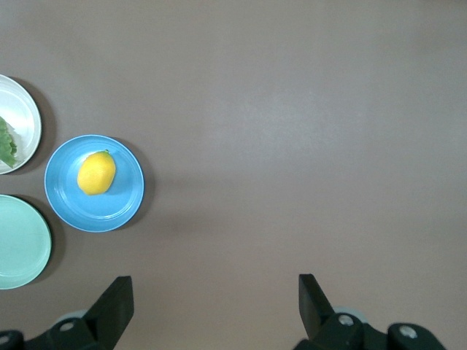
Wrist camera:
What is the lemon's position relative to the fingertips, in the tool frame? Tell me briefly. 9.7 inches to the left, 0.9 inches up and 14.6 inches forward to get there.
